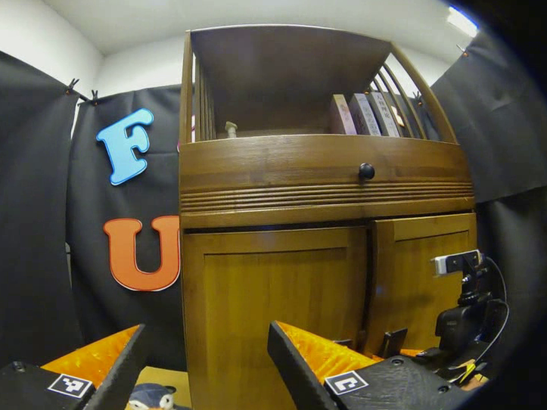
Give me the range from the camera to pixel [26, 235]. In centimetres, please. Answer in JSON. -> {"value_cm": 40.5}
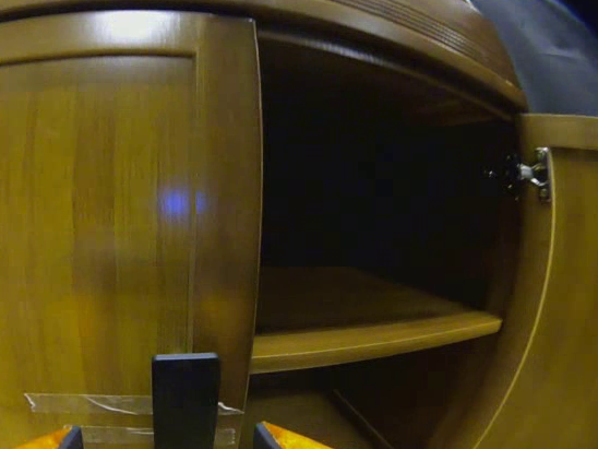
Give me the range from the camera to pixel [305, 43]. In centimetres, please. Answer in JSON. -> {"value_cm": 17.1}
